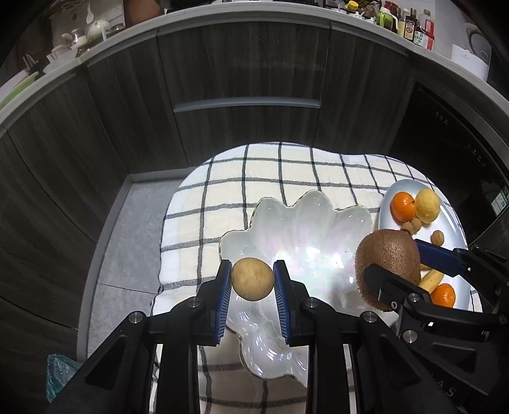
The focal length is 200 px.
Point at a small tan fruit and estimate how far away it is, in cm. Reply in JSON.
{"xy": [251, 275], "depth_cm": 10.5}
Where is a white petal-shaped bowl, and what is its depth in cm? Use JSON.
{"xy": [317, 239], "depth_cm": 23.1}
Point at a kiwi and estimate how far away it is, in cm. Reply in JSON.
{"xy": [391, 249], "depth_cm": 10.9}
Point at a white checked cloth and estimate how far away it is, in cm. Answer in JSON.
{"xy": [216, 200], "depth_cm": 28.8}
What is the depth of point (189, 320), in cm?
6.5
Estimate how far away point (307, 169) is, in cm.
32.7
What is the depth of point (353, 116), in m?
0.68
